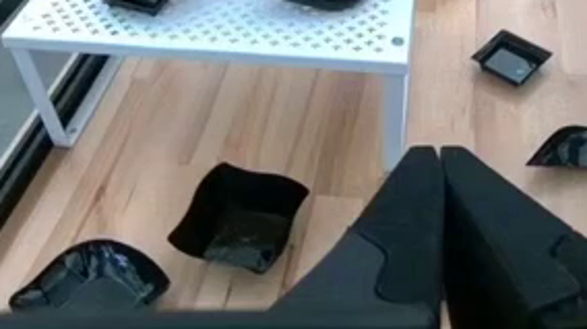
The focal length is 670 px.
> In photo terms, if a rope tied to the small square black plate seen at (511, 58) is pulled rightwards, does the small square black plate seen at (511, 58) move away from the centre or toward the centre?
away from the centre
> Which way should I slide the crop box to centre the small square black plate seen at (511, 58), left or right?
right
